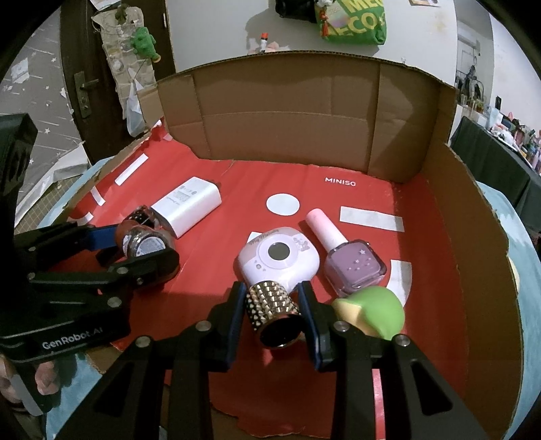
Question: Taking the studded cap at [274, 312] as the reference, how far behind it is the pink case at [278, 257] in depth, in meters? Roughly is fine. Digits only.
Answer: 0.04

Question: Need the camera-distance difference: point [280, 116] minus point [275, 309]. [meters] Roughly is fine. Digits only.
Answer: 0.11

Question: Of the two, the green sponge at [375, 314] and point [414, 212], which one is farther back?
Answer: point [414, 212]

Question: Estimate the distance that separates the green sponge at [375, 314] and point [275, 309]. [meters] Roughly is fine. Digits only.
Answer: 0.05

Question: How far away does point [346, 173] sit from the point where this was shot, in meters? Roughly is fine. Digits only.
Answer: 0.22

